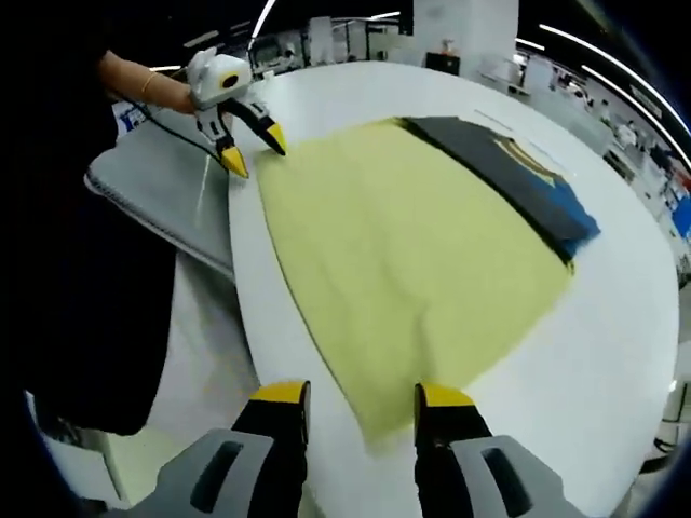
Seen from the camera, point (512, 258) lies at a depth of 16.9 centimetres.
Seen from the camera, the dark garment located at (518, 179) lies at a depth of 22.9 centimetres.
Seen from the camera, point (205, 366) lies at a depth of 16.2 centimetres.
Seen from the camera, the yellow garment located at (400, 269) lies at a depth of 16.8 centimetres.
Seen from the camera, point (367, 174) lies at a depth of 23.5 centimetres.
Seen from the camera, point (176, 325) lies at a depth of 14.9 centimetres.
